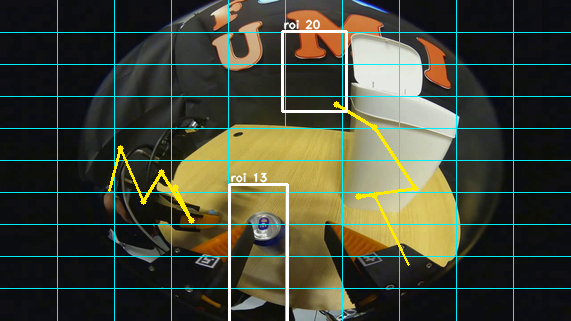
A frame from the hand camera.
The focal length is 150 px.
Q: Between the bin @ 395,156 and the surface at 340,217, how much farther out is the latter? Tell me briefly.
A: My estimate is 125 mm.
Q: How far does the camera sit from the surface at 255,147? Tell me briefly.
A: It's about 563 mm away.
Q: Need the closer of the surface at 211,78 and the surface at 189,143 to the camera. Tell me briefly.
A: The surface at 211,78, by the look of it.
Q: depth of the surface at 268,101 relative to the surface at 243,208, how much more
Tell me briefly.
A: Roughly 240 mm farther from the camera.
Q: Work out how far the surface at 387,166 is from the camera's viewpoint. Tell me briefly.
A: Around 188 mm.
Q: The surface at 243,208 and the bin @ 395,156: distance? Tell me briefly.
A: My estimate is 352 mm.
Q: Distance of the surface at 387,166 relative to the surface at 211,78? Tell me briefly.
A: Close to 786 mm.
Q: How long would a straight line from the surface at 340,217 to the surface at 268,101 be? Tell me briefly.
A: About 577 mm, straight-line.
